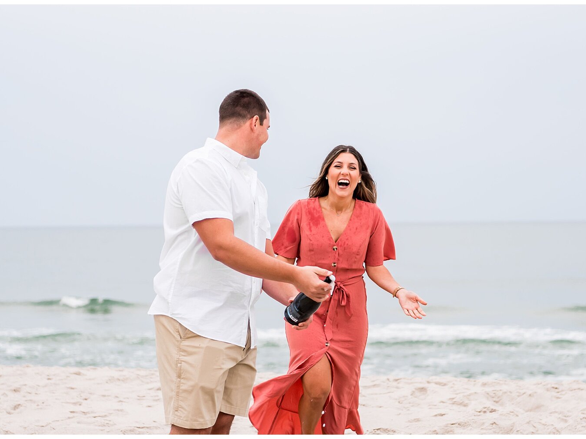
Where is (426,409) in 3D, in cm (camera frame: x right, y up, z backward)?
(148, -212, -636)

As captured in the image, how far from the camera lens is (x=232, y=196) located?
2.96 metres

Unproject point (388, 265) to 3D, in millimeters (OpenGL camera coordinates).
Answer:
(5425, -2594, -32548)

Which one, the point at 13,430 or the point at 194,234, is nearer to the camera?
the point at 194,234

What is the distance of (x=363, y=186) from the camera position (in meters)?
4.84

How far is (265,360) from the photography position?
1141 centimetres

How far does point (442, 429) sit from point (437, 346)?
759cm

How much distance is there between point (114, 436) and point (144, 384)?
9.78ft

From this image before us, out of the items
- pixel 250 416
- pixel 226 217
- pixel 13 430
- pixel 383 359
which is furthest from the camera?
pixel 383 359

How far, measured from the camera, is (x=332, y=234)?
459cm

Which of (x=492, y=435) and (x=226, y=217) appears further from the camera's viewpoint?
(x=492, y=435)

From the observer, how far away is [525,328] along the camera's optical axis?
54.3 feet

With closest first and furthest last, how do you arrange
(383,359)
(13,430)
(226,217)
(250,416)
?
(226,217) → (250,416) → (13,430) → (383,359)

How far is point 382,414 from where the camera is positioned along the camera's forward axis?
625cm

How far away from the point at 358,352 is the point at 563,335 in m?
12.5

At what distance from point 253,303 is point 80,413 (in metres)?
4.11

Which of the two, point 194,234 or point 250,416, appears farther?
point 250,416

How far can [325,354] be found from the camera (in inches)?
172

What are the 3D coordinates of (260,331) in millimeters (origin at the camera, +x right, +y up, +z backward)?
(-837, -2899, -14834)

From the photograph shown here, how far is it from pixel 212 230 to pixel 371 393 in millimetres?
5157

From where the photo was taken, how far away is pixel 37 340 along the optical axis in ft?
46.4

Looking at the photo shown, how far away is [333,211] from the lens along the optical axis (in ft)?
15.5

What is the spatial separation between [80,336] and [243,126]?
43.3 feet
